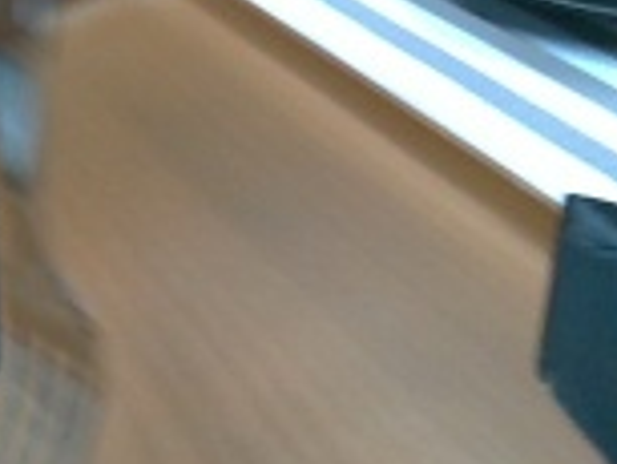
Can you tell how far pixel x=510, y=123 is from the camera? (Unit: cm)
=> 27.1
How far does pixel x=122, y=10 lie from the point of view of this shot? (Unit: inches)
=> 12.6
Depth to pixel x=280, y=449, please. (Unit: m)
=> 0.199
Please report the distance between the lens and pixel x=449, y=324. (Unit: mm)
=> 220
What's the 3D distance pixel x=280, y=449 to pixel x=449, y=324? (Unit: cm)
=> 5.2
